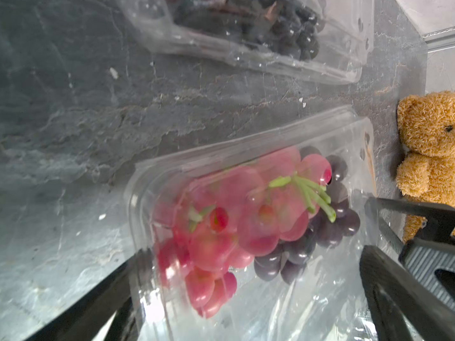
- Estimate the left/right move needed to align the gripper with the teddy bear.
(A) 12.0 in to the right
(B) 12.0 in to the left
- A
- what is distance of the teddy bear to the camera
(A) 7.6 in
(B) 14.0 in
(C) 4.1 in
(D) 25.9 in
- B
